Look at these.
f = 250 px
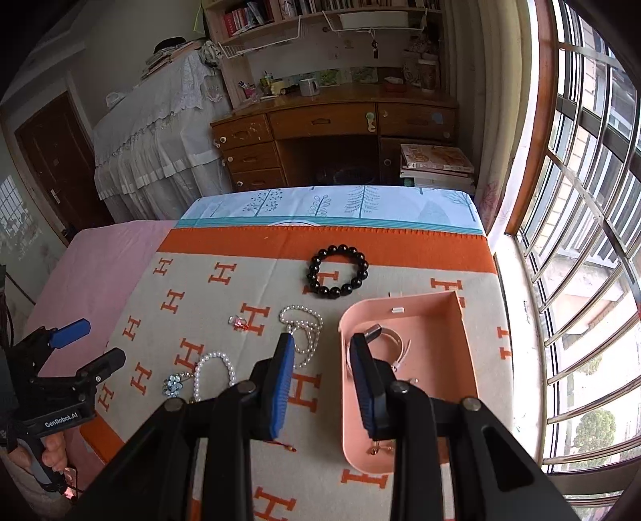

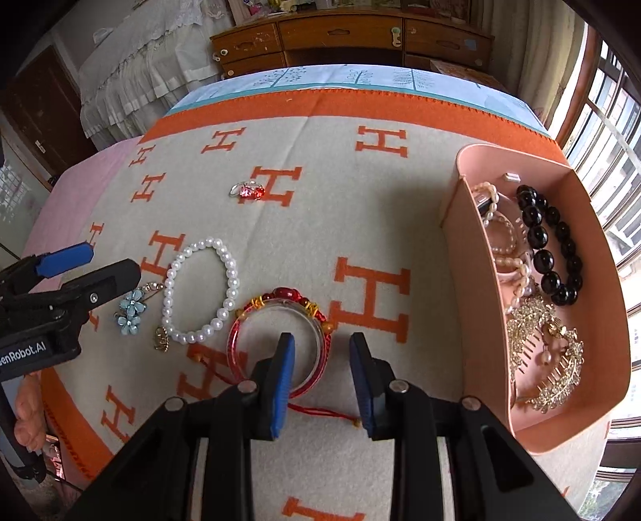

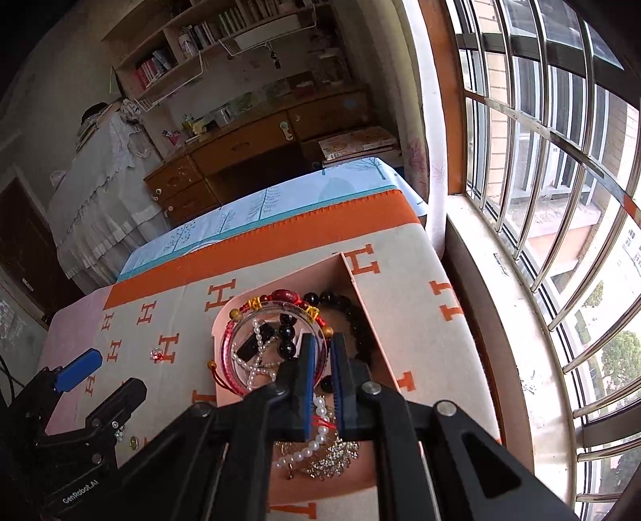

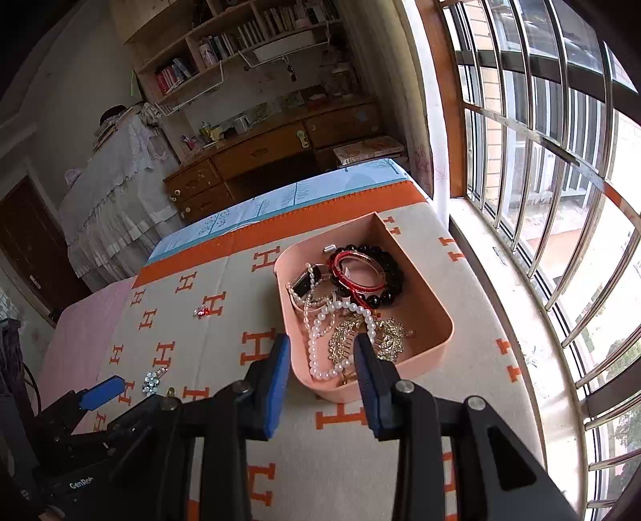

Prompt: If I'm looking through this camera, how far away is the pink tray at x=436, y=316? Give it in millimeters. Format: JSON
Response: {"result_mm": 190}

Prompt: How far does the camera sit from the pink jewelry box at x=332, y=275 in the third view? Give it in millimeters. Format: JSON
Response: {"result_mm": 223}

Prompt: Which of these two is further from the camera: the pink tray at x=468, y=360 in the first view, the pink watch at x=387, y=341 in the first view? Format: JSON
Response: {"result": "pink watch"}

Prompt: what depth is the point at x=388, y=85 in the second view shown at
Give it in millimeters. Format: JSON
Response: {"result_mm": 247}

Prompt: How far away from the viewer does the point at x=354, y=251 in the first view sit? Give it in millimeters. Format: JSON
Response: {"result_mm": 355}

